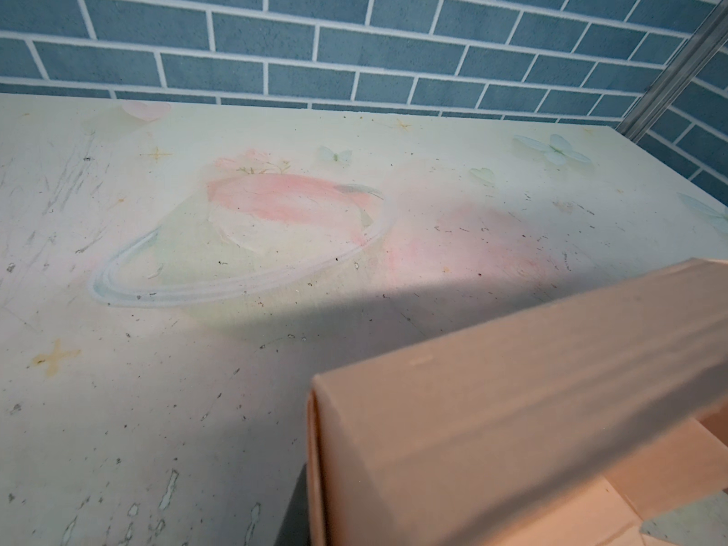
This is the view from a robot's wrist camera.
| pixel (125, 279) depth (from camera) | 201 mm. |
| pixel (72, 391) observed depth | 151 mm. |
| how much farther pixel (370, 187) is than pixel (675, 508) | 144 mm. |
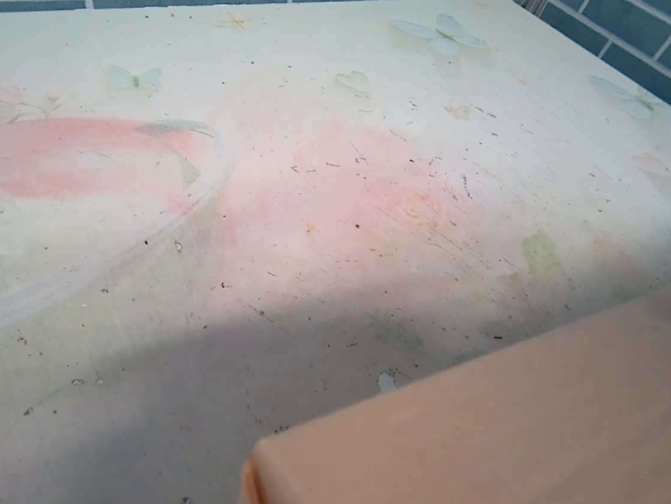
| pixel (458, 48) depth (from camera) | 504 mm. |
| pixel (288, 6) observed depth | 457 mm. |
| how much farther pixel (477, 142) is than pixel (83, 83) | 97 mm. |
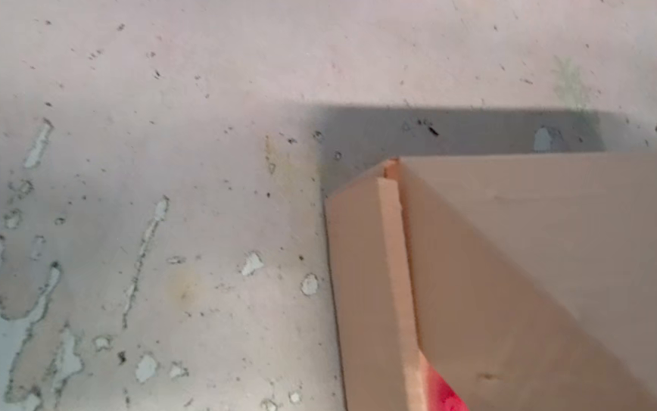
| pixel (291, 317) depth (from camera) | 186 mm. |
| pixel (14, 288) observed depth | 145 mm. |
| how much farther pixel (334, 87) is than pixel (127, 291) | 44 mm. |
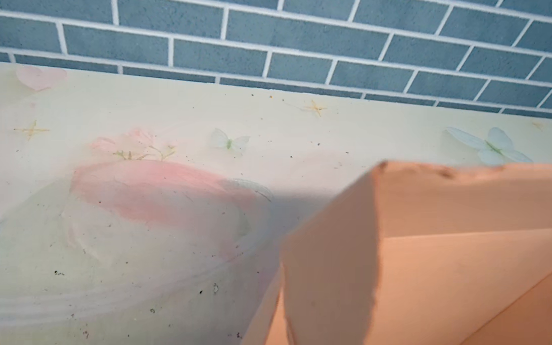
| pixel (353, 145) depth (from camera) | 418 mm. |
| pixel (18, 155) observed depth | 285 mm. |
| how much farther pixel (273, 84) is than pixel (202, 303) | 245 mm. |
